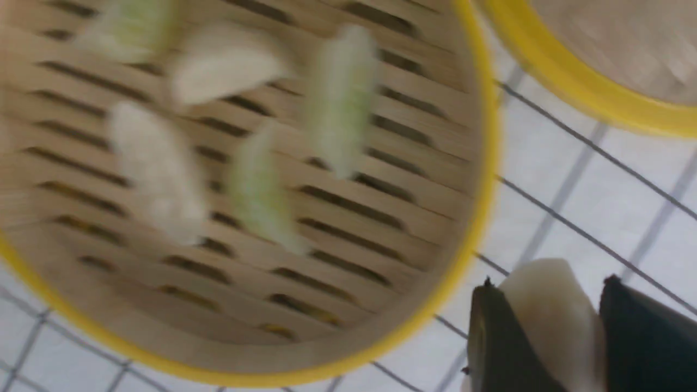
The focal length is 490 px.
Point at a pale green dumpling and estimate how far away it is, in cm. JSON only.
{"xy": [255, 187], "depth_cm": 23.7}
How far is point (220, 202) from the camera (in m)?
0.238
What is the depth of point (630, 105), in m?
0.241
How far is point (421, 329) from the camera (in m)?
0.267
